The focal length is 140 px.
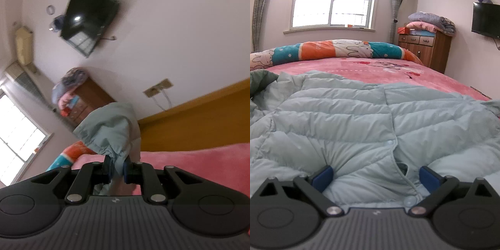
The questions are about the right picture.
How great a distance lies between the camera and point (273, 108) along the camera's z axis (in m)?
0.183

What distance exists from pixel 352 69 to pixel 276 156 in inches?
17.95

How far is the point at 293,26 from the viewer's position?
1.555m

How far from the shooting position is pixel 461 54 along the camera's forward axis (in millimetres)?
1273

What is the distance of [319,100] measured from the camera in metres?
0.183

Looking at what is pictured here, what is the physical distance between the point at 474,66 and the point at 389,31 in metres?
1.515

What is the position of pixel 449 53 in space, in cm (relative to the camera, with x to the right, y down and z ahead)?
(90.3, -90.1, 143.2)

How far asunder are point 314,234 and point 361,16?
2632mm

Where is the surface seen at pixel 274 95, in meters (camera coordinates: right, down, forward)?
(-0.178, -0.055, 0.205)

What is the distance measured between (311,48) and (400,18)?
1.869m

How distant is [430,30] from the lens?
1.258 meters

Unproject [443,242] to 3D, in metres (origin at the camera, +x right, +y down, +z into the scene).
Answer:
(0.025, 0.042, 0.034)

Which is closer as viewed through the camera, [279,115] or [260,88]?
[279,115]

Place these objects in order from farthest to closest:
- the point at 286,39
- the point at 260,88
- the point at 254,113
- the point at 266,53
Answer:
the point at 286,39
the point at 266,53
the point at 260,88
the point at 254,113

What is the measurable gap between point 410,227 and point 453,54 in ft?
6.098

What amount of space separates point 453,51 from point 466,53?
0.615 ft

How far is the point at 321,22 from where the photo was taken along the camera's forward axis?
1.725 metres

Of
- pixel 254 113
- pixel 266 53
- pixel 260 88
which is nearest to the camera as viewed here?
pixel 254 113

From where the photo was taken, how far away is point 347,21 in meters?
1.864

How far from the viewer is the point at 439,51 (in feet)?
4.566

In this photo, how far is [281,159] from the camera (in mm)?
120

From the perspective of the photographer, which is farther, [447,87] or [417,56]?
[417,56]

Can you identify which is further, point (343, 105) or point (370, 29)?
point (370, 29)
